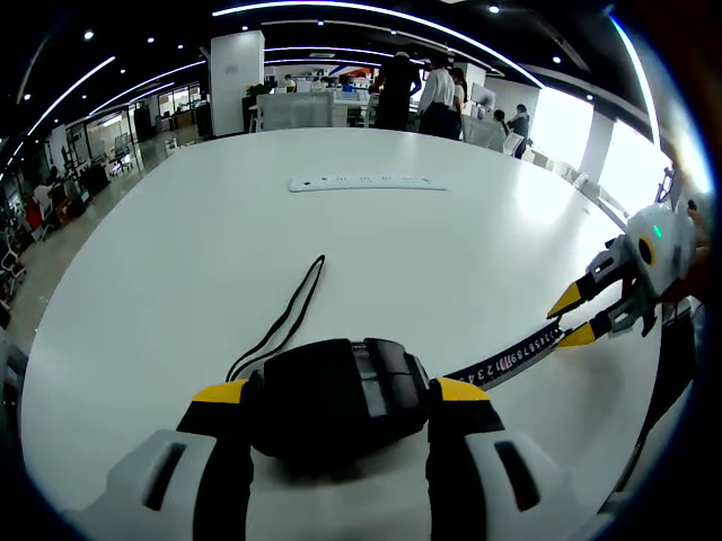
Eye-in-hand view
The distance from the camera to the spot at pixel 446,194 exceeds that to the spot at pixel 476,249 by 12 cm.
The spot at pixel 432,103 is at a depth of 193 cm.
In this image, the depth of the spot at pixel 340,301 is roughly 20 cm.
The picture puts the spot at pixel 254,331 at a depth of 17 cm.
Comparing the spot at pixel 249,169 with the spot at pixel 482,228, the object at greater depth is the spot at pixel 249,169.
Between the spot at pixel 482,228 and the spot at pixel 446,194, the distance is 11 cm.
